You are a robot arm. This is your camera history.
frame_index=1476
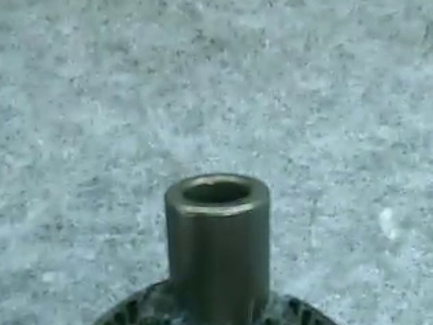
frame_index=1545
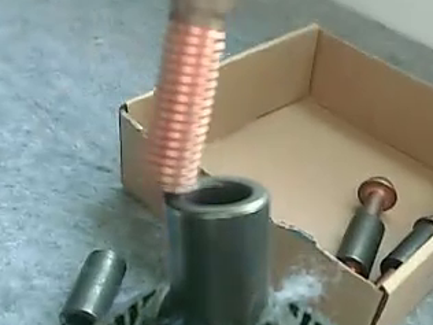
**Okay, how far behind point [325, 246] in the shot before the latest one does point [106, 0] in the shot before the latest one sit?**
Behind point [325, 246] in the shot before the latest one, at a greater camera distance, sits point [106, 0] in the shot before the latest one, by 3.8 cm.

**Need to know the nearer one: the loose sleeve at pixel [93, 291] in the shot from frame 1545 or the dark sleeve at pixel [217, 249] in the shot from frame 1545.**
The loose sleeve at pixel [93, 291] in the shot from frame 1545 and the dark sleeve at pixel [217, 249] in the shot from frame 1545 differ in depth, and the closer of them is the dark sleeve.

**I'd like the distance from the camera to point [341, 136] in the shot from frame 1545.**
Along the camera's viewing axis, point [341, 136] in the shot from frame 1545 is 38.0 cm out.

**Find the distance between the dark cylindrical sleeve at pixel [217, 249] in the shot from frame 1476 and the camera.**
The camera is separated from the dark cylindrical sleeve at pixel [217, 249] in the shot from frame 1476 by 9.6 cm.

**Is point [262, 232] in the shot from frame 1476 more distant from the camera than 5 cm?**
yes

